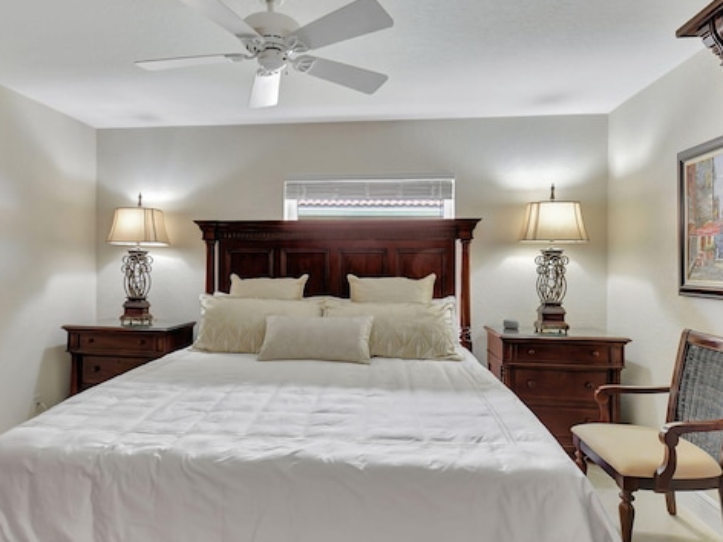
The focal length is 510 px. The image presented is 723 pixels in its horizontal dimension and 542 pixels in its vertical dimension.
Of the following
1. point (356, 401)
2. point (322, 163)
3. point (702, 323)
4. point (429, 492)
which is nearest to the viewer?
point (429, 492)

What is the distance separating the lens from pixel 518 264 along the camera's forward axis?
155 inches

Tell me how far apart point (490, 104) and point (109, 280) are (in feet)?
11.0

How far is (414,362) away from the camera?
118 inches

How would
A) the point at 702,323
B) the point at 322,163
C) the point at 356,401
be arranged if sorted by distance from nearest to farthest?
the point at 356,401 < the point at 702,323 < the point at 322,163

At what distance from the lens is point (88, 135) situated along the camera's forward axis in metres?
4.09

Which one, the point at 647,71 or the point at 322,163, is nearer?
the point at 647,71

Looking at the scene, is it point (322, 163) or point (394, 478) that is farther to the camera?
point (322, 163)

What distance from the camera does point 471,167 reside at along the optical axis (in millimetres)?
3937

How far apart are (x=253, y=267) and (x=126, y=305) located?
3.28 ft

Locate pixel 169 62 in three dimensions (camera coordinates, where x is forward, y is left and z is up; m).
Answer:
(2.11, 0.82, 0.89)

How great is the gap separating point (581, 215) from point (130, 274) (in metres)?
3.48

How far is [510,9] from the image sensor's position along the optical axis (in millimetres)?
2286

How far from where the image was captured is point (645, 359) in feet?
11.1

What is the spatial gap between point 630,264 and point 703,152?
102 cm

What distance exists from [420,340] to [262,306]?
1032 mm

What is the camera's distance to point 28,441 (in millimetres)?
1657

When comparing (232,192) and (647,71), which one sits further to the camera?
(232,192)

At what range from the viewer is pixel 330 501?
1500 mm

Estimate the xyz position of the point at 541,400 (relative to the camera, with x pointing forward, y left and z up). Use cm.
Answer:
(343, -120, -86)

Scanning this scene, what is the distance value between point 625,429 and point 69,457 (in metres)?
2.54

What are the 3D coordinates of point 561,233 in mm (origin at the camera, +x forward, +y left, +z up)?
(3539, -1375, 260)

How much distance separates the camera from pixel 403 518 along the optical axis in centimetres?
148
